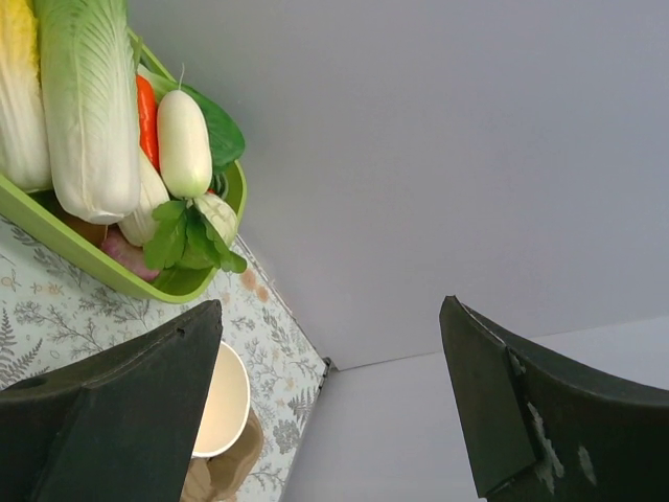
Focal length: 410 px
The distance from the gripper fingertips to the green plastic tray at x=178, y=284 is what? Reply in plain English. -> Straight-line range from the fingertips to the green plastic tray at x=178, y=284: 391 mm.
